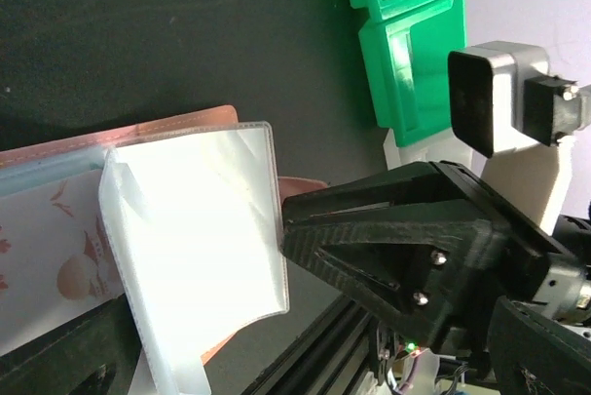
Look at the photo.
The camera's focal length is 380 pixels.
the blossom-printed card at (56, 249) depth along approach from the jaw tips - 0.02 metres
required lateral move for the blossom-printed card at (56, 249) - Left
